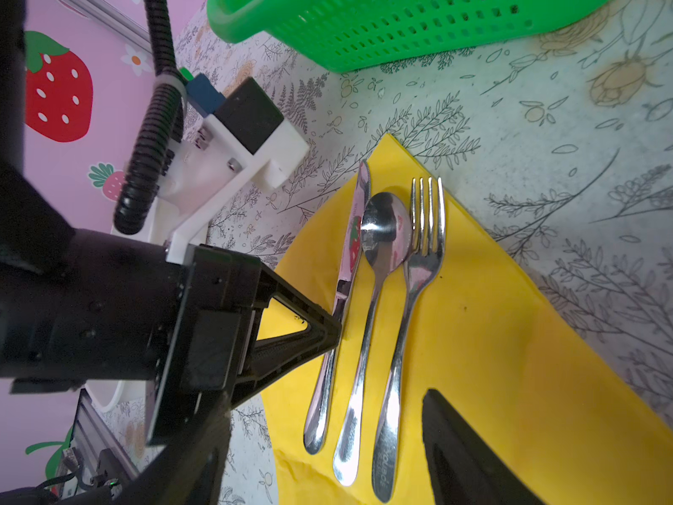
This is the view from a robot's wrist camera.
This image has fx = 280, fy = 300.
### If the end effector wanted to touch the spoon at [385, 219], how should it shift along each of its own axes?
Right: 3.6 cm, up: 2.6 cm, forward: 9.1 cm.

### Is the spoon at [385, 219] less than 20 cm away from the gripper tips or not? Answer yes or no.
Yes.

